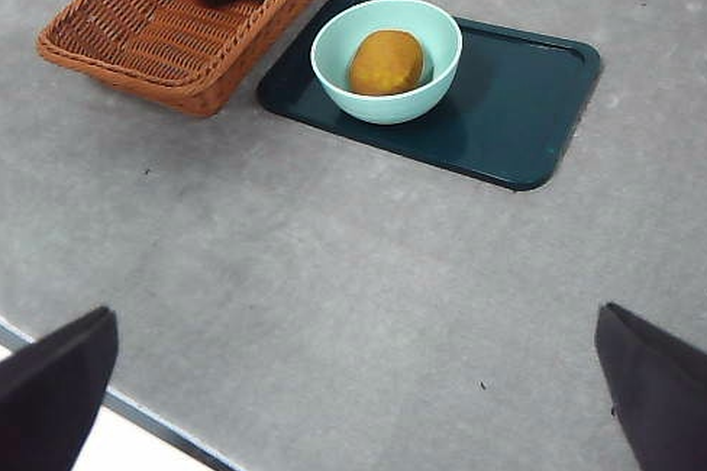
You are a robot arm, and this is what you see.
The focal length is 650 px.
[request] Horizontally speaking, is the tray located at [500, 126] right of the tool tip? Write 1 for yes and 0 for no.
[reply] 1
[request] How far is the bowl located at [433, 26] laterally from where the fingertips are?
[reply] 64 mm to the right.
[request] What distance along the pointing axis separates the jaws from the bowl located at [433, 26]?
[reply] 442 mm.
[request] How far must the end effector move forward until its tips are level with the tray located at [500, 126]?
[reply] 396 mm.
